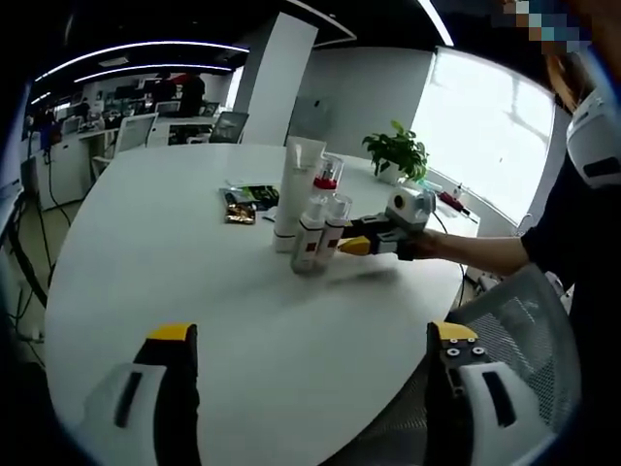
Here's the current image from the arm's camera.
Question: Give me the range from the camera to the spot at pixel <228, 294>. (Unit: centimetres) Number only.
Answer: 24.0

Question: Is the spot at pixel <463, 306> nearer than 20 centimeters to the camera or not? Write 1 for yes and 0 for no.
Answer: 0

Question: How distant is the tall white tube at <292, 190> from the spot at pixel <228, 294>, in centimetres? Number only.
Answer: 16.7

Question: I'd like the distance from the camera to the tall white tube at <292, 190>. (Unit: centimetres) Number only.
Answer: 28.7

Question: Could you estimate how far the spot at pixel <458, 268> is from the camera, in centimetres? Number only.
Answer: 46.6

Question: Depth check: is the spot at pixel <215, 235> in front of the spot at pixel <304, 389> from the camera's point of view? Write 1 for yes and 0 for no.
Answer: 0

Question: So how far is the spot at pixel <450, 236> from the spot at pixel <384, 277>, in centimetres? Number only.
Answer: 16.3

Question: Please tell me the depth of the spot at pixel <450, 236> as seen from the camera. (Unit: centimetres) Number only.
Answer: 34.7

